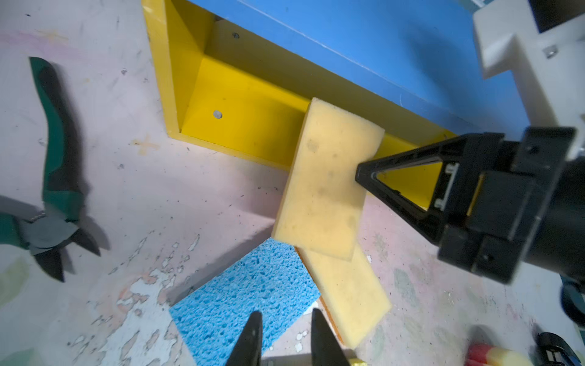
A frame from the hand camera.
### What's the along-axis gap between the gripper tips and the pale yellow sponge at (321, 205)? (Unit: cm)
8.4 centimetres

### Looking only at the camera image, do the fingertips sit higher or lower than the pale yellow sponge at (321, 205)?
lower

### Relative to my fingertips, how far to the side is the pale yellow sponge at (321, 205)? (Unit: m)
right 0.032 metres

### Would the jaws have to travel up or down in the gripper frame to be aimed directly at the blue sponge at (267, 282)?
down

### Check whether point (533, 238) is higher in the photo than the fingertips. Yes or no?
yes

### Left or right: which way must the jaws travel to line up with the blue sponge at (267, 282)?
left

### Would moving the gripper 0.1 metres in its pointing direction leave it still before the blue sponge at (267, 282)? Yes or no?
no

